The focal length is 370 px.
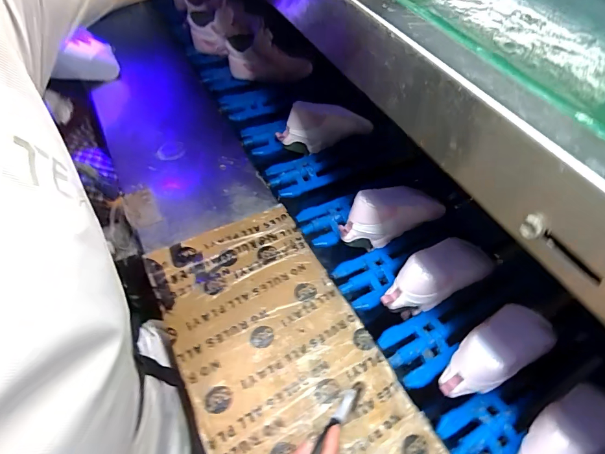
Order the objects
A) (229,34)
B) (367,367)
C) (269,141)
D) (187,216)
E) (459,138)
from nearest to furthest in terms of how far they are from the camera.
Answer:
(459,138), (367,367), (187,216), (269,141), (229,34)

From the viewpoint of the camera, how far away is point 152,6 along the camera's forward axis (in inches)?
42.62

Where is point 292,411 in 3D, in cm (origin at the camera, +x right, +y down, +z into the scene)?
(-1.2, 23.3, 47.2)

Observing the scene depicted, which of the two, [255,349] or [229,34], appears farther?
[229,34]

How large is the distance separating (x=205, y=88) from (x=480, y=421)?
93.1cm

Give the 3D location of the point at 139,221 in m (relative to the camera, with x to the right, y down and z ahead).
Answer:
(-0.273, -0.009, 0.657)

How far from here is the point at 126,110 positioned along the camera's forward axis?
0.880m

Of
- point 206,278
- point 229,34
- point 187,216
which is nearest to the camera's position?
point 206,278

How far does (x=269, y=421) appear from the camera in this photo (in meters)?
0.466

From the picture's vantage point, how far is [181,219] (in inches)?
26.34

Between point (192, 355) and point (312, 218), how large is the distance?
30.9 cm

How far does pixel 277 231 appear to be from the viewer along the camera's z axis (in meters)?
0.647

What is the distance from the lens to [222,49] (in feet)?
3.217

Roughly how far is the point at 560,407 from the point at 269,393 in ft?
1.177

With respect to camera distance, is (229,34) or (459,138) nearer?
(459,138)

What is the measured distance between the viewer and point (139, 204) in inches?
26.95

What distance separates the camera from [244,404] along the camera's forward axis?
0.480 meters

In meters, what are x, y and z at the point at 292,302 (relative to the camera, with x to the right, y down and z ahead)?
(-0.014, 0.114, 0.563)

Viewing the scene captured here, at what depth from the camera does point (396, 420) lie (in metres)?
0.459

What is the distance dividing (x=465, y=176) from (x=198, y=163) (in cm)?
60.6

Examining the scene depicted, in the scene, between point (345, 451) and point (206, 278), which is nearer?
point (345, 451)

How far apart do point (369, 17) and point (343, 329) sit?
0.394 metres

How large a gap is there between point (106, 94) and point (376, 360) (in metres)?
0.829
